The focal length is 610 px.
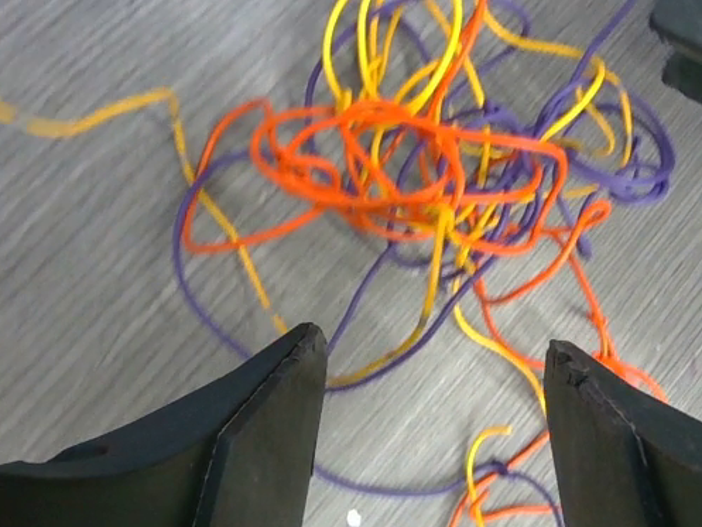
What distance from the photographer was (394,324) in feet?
0.64

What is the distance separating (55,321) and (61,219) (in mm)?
26

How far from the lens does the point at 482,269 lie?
0.650 feet

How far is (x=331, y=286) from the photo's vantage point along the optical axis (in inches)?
7.37

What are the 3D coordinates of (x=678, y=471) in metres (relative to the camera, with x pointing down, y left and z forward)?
(0.022, -0.035, 0.061)

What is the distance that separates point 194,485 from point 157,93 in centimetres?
12.1

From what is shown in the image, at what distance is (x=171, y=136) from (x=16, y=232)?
0.04 meters

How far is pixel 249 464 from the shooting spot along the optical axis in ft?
0.31

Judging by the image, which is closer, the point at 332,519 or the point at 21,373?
the point at 21,373

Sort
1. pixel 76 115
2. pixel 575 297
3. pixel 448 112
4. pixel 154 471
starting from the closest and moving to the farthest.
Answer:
pixel 154 471 → pixel 76 115 → pixel 448 112 → pixel 575 297

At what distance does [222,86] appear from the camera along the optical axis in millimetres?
172

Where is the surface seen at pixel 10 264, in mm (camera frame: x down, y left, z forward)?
(0, 82, 163)

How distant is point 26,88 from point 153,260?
1.97 inches

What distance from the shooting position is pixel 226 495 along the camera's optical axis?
0.274ft

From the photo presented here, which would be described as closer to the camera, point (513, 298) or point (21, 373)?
point (21, 373)

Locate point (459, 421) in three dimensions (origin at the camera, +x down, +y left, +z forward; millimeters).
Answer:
(54, -38, 206)

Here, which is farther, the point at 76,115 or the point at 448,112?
the point at 448,112

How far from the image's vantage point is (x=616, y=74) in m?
0.21

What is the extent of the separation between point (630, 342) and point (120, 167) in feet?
0.61

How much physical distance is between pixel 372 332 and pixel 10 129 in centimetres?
10.8

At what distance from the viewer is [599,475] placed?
90mm

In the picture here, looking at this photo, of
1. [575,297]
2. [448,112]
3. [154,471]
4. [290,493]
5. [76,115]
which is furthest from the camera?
[575,297]

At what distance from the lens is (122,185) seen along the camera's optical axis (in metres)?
0.17
